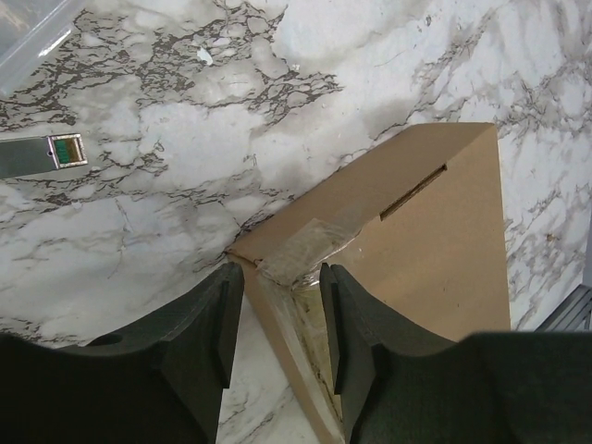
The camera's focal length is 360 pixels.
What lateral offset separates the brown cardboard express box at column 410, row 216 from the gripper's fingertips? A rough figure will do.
66 millimeters right
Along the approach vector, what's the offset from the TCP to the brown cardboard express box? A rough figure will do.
46 millimeters
